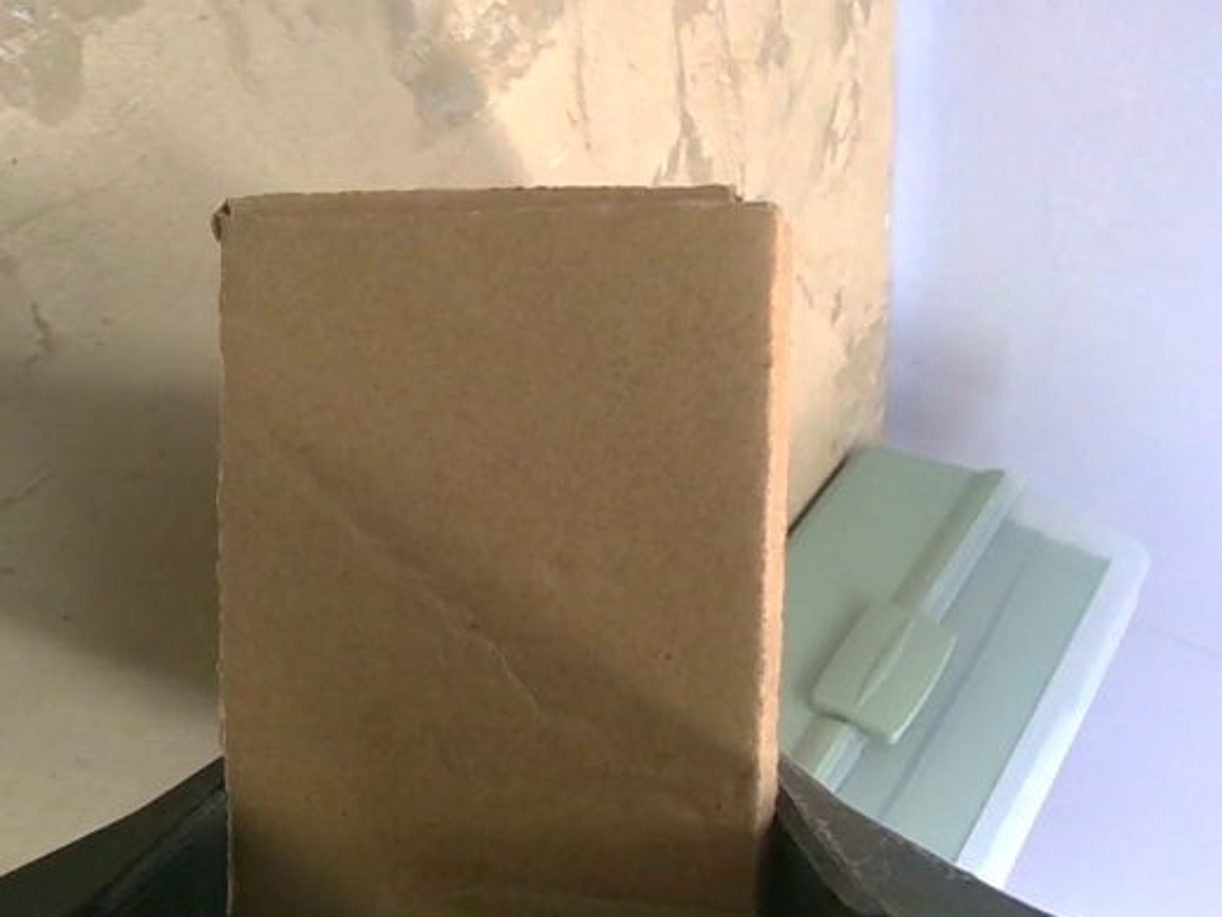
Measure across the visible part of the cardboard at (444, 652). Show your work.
True span ≈ 5.6 cm
Opposite edges: (222, 652), (776, 652)
Span in pixels = 776 − 222 = 554 px
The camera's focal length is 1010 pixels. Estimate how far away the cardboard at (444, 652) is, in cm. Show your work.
Depth = focal length × true span / span in pixels = 1010 × 5.6 / 554 = 10.2 cm
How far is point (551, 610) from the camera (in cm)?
9.9
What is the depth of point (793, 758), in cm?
58.1
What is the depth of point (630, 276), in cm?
9.4
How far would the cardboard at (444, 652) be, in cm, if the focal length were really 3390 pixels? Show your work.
Depth = focal length × true span / span in pixels = 3390 × 5.6 / 554 = 34.3 cm
